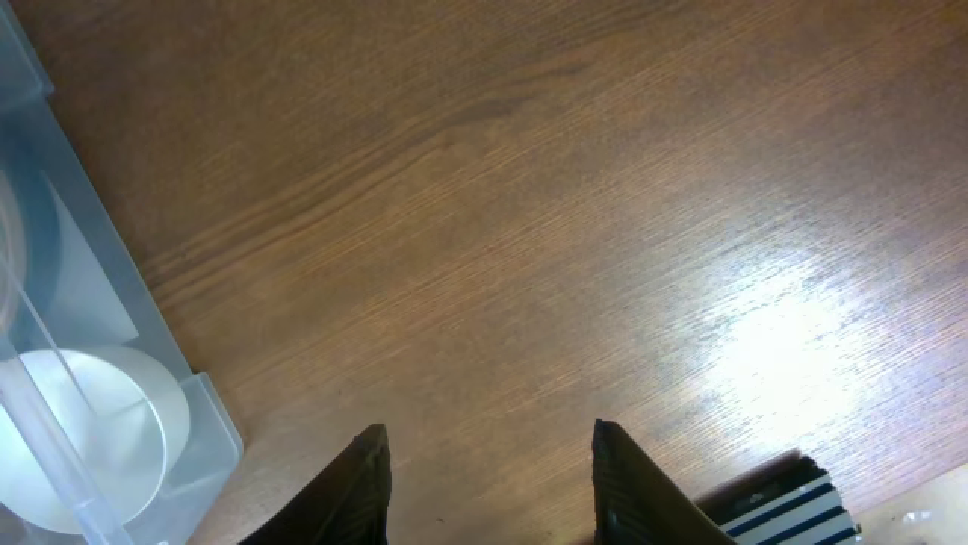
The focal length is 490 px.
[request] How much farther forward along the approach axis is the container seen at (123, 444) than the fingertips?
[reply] 16.3 centimetres.
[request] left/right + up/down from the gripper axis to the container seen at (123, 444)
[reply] Left 22.9 centimetres and down 15.9 centimetres.
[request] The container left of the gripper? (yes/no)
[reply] Yes.
